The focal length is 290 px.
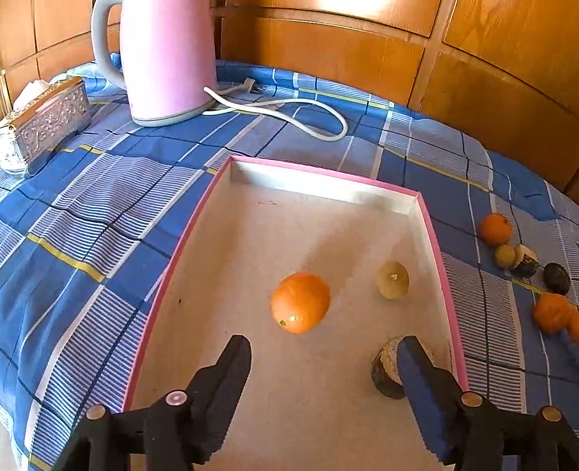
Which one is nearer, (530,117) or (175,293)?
(175,293)

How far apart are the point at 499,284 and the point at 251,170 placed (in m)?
0.273

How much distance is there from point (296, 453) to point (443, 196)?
0.319 meters

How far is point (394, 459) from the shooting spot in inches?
4.97

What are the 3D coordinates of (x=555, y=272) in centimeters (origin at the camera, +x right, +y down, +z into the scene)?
(30.6, 3.5, 23.1)

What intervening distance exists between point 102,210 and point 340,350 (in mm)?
255

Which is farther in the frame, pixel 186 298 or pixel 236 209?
pixel 236 209

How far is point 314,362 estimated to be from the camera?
6.69 inches

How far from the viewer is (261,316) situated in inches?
7.46

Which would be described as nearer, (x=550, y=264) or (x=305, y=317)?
(x=305, y=317)

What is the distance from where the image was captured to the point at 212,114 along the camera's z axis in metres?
0.403

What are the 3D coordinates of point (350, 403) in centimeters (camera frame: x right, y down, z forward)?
(3.5, 10.1, 15.2)

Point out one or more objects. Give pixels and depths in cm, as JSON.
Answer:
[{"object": "blue checked tablecloth", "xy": [88, 217], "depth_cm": 24.6}, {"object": "small pale yellow fruit", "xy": [393, 279], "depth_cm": 19.5}, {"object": "shallow rectangular tray", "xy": [429, 237], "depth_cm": 22.6}, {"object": "orange", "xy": [300, 302], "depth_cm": 16.0}]

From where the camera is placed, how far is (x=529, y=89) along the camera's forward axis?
0.332 metres

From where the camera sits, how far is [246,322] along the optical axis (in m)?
0.185

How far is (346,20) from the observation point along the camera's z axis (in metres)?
0.388

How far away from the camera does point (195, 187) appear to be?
0.914 ft

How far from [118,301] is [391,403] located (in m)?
0.203
